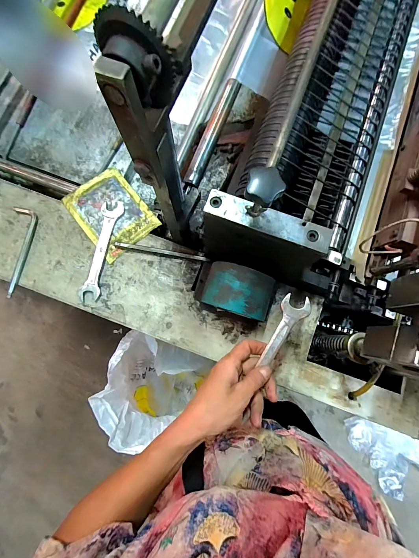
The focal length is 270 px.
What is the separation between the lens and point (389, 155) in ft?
1.559

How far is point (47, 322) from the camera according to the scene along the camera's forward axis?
125.5cm

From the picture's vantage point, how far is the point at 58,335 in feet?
4.265

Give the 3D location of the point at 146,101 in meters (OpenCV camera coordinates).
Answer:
(-0.044, -0.124, 0.192)

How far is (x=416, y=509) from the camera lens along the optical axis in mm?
1234

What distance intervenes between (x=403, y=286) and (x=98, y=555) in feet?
1.304

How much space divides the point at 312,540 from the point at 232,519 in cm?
7.3

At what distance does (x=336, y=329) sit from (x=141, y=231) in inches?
15.26

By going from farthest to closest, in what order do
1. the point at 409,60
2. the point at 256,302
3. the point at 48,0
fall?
the point at 48,0 → the point at 409,60 → the point at 256,302

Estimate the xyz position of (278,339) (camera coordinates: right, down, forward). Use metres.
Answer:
(0.089, 0.078, 0.354)

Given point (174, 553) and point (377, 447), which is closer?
point (174, 553)

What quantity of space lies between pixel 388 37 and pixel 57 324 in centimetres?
144.3

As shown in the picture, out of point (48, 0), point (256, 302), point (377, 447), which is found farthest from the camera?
point (377, 447)

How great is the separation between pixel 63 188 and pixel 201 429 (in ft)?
1.526

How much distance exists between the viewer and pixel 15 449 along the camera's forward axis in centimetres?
130.1

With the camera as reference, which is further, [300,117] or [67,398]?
[67,398]

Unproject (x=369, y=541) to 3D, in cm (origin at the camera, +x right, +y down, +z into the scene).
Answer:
(13.5, 22.1, 23.1)

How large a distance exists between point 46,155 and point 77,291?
1.004 ft

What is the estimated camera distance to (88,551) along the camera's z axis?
0.850 ft

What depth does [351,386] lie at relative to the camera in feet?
1.446

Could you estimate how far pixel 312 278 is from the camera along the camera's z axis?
0.430m

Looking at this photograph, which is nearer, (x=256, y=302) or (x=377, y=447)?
(x=256, y=302)

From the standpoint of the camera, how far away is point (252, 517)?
240 millimetres
